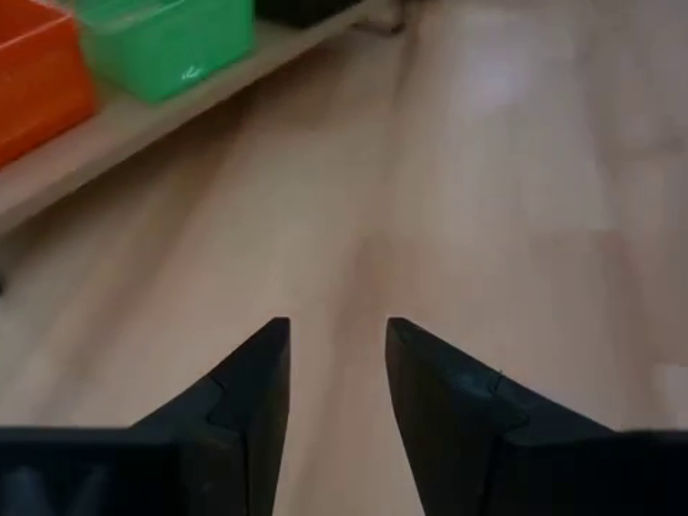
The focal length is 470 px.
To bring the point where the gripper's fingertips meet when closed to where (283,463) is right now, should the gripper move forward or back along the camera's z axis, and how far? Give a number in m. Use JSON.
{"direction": "forward", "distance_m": 0.081}

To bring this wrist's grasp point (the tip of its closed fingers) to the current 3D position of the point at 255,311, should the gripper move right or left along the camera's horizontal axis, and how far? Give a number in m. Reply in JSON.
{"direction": "left", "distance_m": 0.047}

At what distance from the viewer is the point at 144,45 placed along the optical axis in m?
0.272

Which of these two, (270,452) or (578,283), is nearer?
(270,452)

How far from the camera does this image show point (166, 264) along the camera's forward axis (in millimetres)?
271

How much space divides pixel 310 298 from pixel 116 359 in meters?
0.105

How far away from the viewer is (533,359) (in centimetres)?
21.7

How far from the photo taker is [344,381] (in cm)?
21.4

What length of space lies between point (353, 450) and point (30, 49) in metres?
0.276

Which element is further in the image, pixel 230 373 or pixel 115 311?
pixel 115 311

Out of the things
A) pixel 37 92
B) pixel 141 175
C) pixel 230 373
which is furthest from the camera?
pixel 141 175

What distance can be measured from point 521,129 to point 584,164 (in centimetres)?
5.0

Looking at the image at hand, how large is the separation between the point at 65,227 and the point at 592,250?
1.064 feet

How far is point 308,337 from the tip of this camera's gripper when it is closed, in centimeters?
12.4

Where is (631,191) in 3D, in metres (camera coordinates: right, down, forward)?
(0.166, -0.039, 0.284)

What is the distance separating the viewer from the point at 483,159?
313mm

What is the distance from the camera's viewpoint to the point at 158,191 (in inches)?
12.54

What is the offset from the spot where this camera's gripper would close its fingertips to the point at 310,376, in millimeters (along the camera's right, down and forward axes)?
(-16, 35, 108)

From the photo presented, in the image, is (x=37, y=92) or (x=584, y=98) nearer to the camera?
(x=37, y=92)

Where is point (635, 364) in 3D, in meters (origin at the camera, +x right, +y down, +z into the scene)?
(0.127, 0.047, 0.213)

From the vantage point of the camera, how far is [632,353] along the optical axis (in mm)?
216

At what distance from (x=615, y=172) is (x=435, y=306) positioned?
151 mm

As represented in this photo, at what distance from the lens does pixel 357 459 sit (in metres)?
0.191

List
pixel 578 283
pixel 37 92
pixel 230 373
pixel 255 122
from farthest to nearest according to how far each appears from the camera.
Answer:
pixel 255 122, pixel 37 92, pixel 578 283, pixel 230 373

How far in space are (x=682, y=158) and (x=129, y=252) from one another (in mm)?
345

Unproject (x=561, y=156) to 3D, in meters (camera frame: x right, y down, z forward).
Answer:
(0.138, -0.064, 0.309)

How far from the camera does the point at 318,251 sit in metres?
0.269
